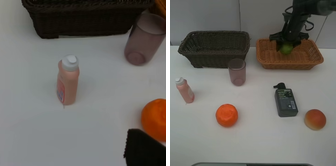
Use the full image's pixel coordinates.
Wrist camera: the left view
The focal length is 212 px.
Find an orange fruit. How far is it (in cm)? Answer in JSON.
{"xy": [155, 118], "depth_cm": 34.6}
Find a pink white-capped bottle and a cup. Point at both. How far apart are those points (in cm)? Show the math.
Pink white-capped bottle: pixel (67, 80), depth ≈ 35.7 cm
Cup: pixel (144, 43), depth ≈ 42.5 cm
Difference in the image plane ≈ 17.2 cm
Depth difference = 42.5 − 35.7 = 6.8 cm
Straight-line distance = √(difference in the image plane² + depth difference²) = √(17.2² + 6.8²) = 18.5 cm
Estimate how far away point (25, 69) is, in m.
0.47
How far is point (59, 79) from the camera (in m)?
0.38
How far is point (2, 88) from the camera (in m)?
0.44
